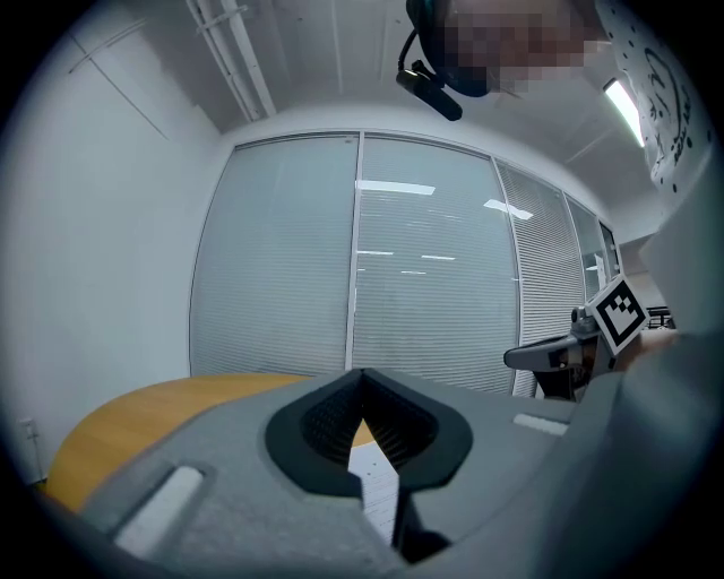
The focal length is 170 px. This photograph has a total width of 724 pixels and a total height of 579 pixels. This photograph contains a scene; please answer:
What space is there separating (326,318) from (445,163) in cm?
134.9

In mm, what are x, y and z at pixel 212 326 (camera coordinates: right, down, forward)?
(-927, 244, 838)

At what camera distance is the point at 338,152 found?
1.015 m

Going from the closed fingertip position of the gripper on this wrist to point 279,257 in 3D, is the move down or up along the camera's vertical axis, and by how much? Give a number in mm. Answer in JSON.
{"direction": "up", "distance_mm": 221}

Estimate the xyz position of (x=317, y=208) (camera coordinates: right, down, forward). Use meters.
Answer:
(-0.269, -0.468, 0.947)

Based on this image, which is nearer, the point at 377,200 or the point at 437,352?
the point at 437,352

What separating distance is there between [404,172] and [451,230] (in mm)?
498

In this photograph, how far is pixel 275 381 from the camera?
699 millimetres

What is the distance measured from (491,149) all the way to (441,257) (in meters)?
1.309

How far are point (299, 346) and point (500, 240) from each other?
1.421 m

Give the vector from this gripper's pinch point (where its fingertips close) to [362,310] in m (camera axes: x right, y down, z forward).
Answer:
(-0.007, 0.069, 0.762)

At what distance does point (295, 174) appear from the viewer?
3.220 ft

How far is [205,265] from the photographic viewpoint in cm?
88.7

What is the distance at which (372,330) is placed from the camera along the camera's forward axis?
85.9cm

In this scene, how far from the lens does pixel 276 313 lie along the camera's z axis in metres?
0.859

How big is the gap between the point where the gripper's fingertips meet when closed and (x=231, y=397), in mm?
732

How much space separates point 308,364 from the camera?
826mm

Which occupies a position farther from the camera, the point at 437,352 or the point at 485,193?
the point at 485,193

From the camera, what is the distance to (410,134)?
1034mm

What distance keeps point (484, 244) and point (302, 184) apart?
4.040 feet

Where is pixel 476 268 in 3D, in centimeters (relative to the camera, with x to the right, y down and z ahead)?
(69.2, -11.1, 91.7)

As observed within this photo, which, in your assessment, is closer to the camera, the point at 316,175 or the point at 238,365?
the point at 238,365

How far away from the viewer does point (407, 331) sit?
862 mm

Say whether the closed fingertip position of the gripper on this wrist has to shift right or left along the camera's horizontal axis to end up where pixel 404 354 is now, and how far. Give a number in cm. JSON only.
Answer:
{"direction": "right", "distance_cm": 21.2}

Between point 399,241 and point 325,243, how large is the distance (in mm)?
416
